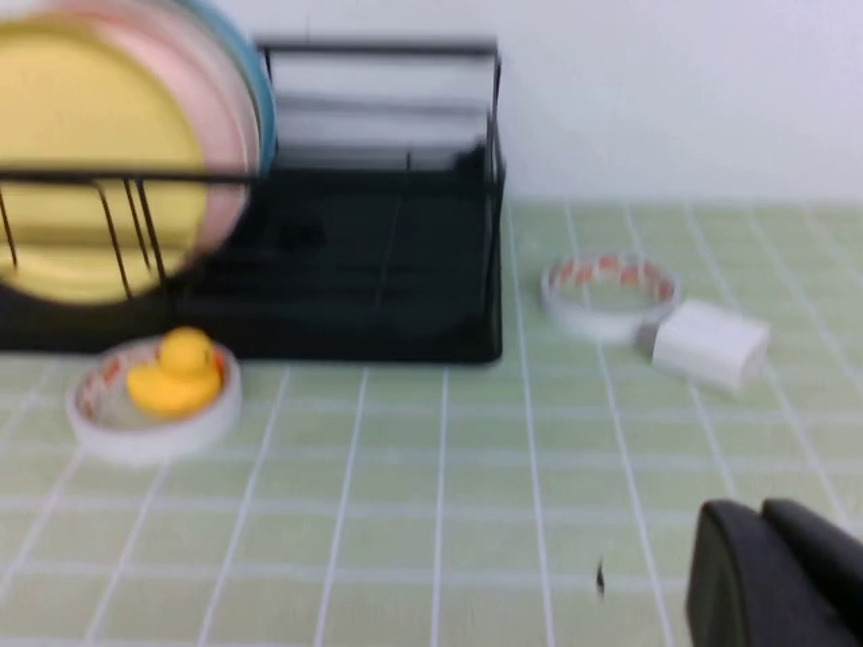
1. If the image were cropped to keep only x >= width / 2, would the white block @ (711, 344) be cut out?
No
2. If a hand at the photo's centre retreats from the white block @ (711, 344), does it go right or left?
Left
